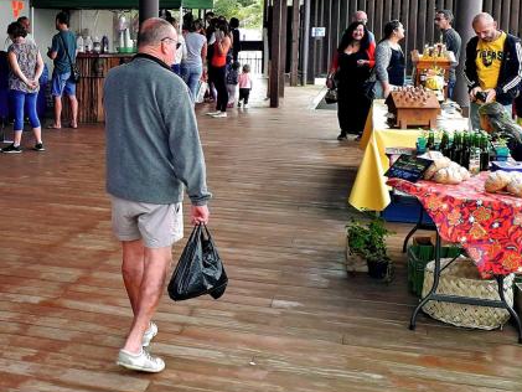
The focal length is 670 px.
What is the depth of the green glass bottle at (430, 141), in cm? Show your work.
Opposite edges: (430, 129), (430, 150)
True size: about 12.3 cm
Size in the image = 150 - 129 = 21 px
Depth = focal length * true size / size in the image = 670 * 12.3 / 21 = 392.4 cm
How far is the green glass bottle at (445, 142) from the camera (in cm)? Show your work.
Opposite edges: (445, 130), (445, 157)
True size: about 14.9 cm
Size in the image = 157 - 130 = 27 px
Depth = focal length * true size / size in the image = 670 * 14.9 / 27 = 369.7 cm
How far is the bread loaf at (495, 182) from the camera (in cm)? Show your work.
Opposite edges: (484, 181), (510, 181)
True size: about 11.9 cm
Size in the image = 510 - 484 = 26 px
Depth = focal length * true size / size in the image = 670 * 11.9 / 26 = 306.7 cm
